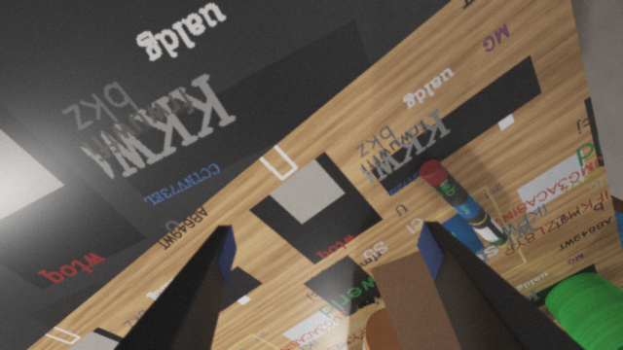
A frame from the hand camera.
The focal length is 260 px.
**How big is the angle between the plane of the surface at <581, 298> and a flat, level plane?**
84 deg

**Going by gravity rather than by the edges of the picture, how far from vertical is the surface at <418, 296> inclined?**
0 deg

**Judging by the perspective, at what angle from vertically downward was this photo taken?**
29 deg

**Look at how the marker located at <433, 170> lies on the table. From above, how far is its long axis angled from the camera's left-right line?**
43 deg

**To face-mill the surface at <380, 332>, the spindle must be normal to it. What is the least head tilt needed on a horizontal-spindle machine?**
0 deg

